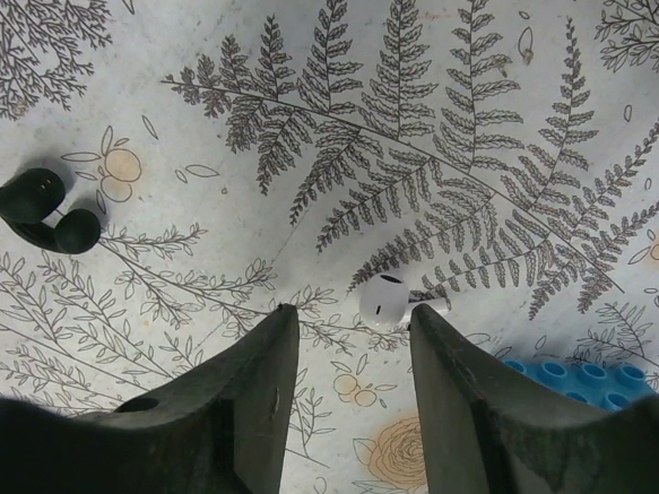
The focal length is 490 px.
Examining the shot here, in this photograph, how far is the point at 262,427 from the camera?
0.302ft

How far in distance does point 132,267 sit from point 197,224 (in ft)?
0.08

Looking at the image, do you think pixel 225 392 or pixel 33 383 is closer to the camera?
pixel 225 392

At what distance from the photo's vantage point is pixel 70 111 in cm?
13.6

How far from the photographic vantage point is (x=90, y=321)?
0.538ft

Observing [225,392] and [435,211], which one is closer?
[225,392]

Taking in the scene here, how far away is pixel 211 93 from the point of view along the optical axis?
13.5 centimetres

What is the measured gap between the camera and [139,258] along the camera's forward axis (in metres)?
0.15

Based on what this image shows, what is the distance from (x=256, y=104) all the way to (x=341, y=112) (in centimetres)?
2.4

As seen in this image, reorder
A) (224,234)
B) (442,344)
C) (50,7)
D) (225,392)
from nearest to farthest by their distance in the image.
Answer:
(225,392) < (442,344) < (50,7) < (224,234)

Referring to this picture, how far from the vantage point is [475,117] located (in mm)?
141

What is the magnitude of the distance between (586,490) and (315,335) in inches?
5.21

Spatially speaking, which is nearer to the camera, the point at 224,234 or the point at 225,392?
the point at 225,392

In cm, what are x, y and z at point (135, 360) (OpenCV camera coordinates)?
(-6.7, 3.9, 17.1)

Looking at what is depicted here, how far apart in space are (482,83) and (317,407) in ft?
0.42

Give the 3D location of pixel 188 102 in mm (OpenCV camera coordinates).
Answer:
(-38, -39, 136)

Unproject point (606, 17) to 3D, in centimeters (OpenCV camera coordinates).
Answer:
(7.7, -6.4, 13.1)

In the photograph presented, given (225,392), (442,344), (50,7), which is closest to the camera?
(225,392)

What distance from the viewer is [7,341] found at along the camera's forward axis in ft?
0.54

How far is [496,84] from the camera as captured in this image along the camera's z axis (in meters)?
0.14

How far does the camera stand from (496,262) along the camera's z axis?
16.2 cm

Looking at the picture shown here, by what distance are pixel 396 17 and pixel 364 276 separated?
7.8 centimetres

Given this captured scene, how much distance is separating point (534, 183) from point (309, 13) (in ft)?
0.28
